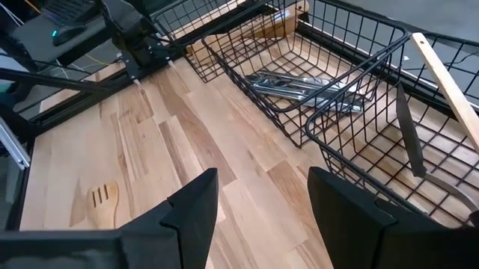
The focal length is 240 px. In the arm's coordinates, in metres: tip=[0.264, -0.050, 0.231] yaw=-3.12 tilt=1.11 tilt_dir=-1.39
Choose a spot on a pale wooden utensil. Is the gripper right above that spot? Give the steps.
Pale wooden utensil: at (102, 196)
Going straight down, the gripper lands: below the picture
Gap right in the picture ≈ -0.362 m
Gap up in the picture ≈ 0.151 m
Picture right, in the arm's axes = (cos(yaw), sin(yaw)) = (cos(-3.12), sin(-3.12)) = (-1.000, -0.022)
Picture up, in the arm's axes = (-sin(yaw), cos(yaw)) = (0.022, -1.000)
Move = gap right * picture right + gap up * picture up = -0.362 * (-1.000, -0.022) + 0.151 * (0.022, -1.000) = (0.365, -0.143) m
New position = tip + move = (0.264, -0.050) + (0.365, -0.143) = (0.629, -0.193) m
Length of the move = sqrt(0.365^2 + (-0.143)^2) = 0.392 m
Lined up (within 0.02 m)? 0.392 >= 0.02, so no
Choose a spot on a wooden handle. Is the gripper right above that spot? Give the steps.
Wooden handle: at (465, 113)
Going straight down, the gripper lands: below the picture
Gap right in the picture ≈ 0.186 m
Gap up in the picture ≈ 0.124 m
Picture right, in the arm's axes = (cos(yaw), sin(yaw)) = (cos(-3.12), sin(-3.12)) = (-1.000, -0.022)
Picture up, in the arm's axes = (-sin(yaw), cos(yaw)) = (0.022, -1.000)
Move = gap right * picture right + gap up * picture up = 0.186 * (-1.000, -0.022) + 0.124 * (0.022, -1.000) = (-0.183, -0.128) m
New position = tip + move = (0.264, -0.050) + (-0.183, -0.128) = (0.081, -0.178) m
Length of the move = sqrt((-0.183)^2 + (-0.128)^2) = 0.223 m
Lined up (within 0.02 m)? 0.223 >= 0.02, so no
